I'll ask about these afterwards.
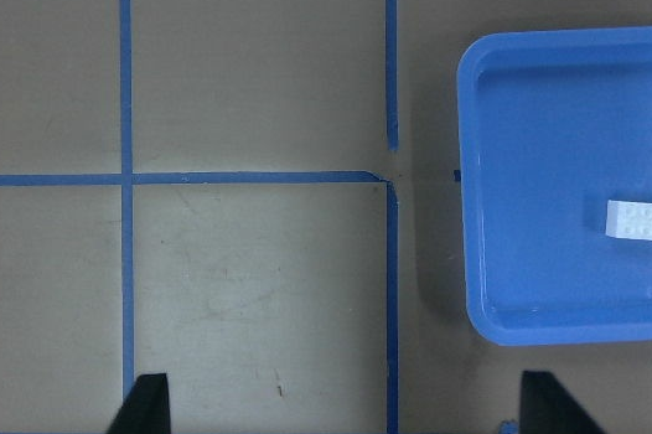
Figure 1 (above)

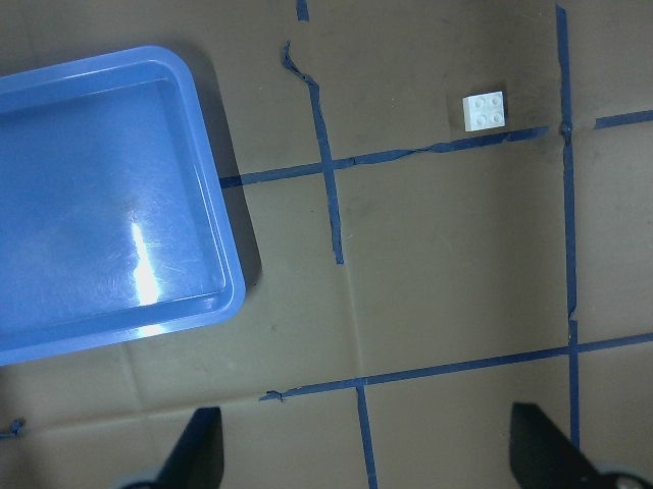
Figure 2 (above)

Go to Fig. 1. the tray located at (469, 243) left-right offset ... Right: 128 mm.
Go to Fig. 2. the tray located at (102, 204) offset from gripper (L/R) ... Left: 239 mm.
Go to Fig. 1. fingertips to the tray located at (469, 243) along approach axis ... 324 mm.
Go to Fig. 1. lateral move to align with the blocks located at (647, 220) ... Right: 287 mm.
